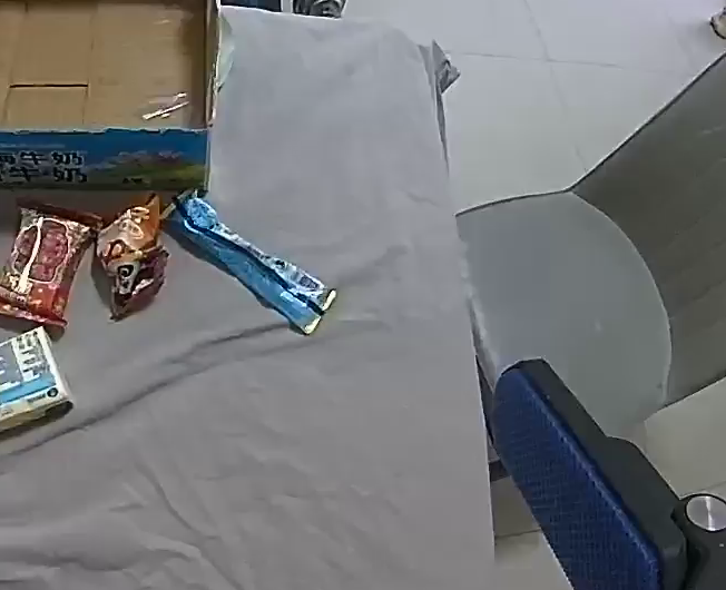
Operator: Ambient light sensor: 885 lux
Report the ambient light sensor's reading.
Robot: The ambient light sensor reads 885 lux.
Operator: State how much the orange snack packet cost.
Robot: Can't tell from the photo.
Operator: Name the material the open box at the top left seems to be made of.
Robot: Cardboard
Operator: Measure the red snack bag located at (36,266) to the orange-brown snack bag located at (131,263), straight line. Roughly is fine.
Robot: 0.07 m
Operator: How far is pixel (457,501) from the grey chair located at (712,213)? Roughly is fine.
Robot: 0.47 m
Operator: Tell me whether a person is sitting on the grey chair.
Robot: No, nobody is.
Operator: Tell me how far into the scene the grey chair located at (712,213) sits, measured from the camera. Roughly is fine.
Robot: 0.72 m
